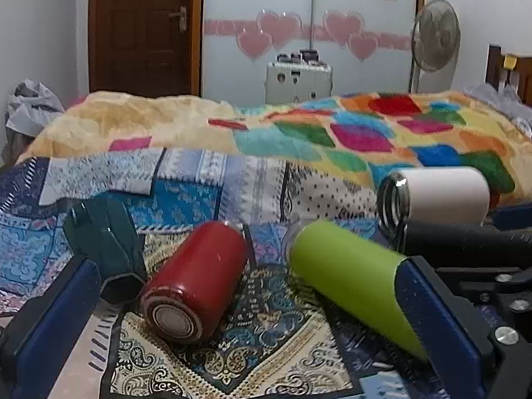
### What's nearer the camera in this picture, the glossy red cylindrical cup at (199, 282) or the dark teal faceted cup at (109, 248)?
A. the glossy red cylindrical cup B. the dark teal faceted cup
A

### Which one is more in the foreground, the green cup at (354, 285) or the multicoloured blanket at (363, 132)?
A. the green cup B. the multicoloured blanket
A

### How far should the jaws open to grab the glossy red cylindrical cup at (199, 282)?
A. 1.6 inches B. 3.5 inches C. 2.4 inches D. 1.1 inches
C

